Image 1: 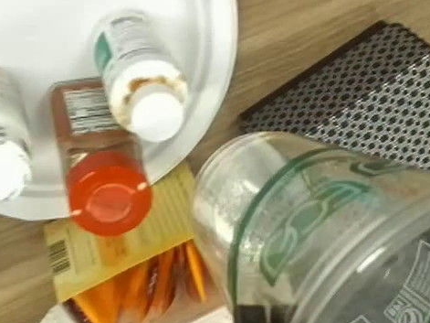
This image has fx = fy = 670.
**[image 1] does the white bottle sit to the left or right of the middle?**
left

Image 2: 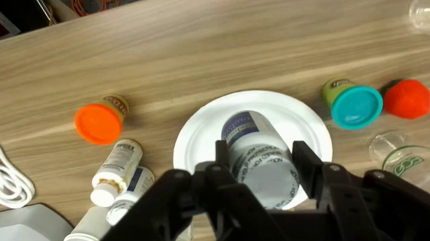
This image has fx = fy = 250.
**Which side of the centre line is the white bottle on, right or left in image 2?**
left

